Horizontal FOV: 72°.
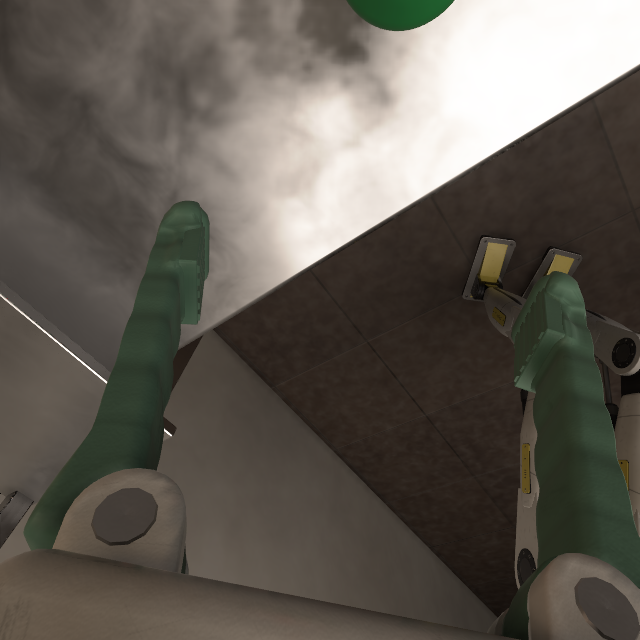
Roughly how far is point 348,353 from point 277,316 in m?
0.305

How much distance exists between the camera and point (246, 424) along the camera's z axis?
62.25 inches

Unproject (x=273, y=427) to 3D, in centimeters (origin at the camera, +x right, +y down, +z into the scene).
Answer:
(-18.2, 42.0, 170.4)

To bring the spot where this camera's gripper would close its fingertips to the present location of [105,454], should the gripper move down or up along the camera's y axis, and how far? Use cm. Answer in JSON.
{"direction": "down", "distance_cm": 4.4}

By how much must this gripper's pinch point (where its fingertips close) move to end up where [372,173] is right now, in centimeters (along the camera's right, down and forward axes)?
(2.8, -11.1, 21.3)

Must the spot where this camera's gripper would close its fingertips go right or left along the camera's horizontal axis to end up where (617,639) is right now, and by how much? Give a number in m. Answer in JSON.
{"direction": "right", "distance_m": 0.025}

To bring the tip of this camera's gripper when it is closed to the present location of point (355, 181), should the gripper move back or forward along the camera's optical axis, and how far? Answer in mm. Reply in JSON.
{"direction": "forward", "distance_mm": 218}

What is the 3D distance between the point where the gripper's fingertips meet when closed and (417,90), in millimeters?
244

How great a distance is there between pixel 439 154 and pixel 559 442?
12.53 inches

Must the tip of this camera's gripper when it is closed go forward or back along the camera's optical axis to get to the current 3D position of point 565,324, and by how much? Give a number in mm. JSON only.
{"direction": "back", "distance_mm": 35}

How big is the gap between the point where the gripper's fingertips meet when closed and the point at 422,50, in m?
0.250

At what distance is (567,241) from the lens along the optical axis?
1318 millimetres

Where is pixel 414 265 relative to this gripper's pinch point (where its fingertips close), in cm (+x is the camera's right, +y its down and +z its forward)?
(28.9, -15.8, 124.5)

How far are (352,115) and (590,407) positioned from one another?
320 mm

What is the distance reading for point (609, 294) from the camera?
1.400 meters

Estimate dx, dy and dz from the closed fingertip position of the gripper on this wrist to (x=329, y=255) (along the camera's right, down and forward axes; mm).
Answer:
(-9, -45, 264)

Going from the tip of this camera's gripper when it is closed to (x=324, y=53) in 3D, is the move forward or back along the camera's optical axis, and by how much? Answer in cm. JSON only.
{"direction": "forward", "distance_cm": 16.5}

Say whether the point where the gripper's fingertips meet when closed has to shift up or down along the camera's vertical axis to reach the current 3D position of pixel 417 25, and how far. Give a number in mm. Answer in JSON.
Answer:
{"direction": "up", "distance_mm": 125}

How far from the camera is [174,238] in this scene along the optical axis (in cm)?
14.9

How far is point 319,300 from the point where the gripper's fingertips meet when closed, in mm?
1363
